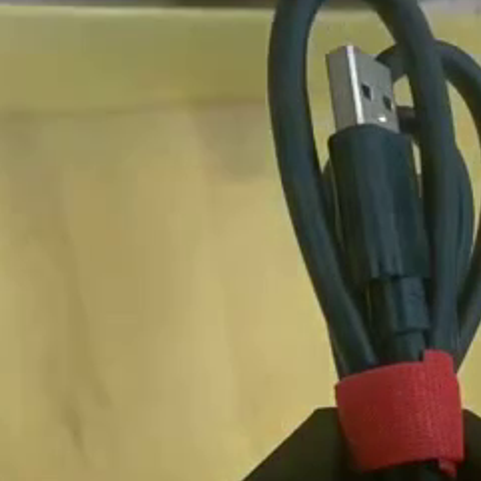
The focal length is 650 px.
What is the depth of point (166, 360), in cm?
21.2
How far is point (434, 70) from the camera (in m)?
0.10
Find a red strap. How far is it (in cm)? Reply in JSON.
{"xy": [396, 418], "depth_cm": 8.7}
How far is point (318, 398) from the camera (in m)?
0.24
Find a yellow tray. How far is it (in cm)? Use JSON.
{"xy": [50, 258], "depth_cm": 19.2}
